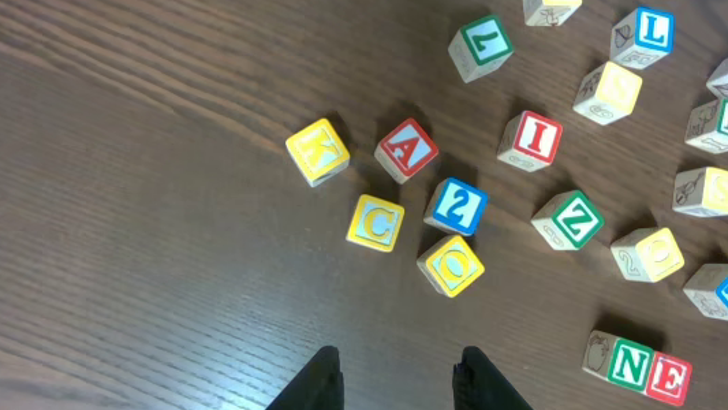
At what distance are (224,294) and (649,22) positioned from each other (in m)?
0.35

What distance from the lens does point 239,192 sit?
0.991 ft

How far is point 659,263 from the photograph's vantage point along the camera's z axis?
0.29 metres

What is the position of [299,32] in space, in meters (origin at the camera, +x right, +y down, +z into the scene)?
(-0.044, -0.121, 0.317)

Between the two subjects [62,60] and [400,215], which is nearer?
[400,215]

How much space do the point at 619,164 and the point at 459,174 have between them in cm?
12.8

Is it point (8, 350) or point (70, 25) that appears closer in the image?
point (8, 350)

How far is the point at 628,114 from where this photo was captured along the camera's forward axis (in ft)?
0.98

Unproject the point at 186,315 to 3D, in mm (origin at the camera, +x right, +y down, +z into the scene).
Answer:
(-114, 71, 291)

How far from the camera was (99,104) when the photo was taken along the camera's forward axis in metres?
0.30

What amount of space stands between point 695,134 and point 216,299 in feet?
1.22

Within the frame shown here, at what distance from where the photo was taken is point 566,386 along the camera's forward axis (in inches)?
12.05

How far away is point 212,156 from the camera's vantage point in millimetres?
303

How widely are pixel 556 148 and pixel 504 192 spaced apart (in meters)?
0.05

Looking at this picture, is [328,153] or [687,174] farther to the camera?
[687,174]

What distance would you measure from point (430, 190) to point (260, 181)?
0.12 meters

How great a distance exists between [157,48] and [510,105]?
9.79 inches

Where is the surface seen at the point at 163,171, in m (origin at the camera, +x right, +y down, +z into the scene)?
(-0.131, -0.022, 0.300)

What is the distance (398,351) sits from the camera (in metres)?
0.30

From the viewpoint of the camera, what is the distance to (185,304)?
0.29 metres

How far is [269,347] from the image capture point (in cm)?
29.3
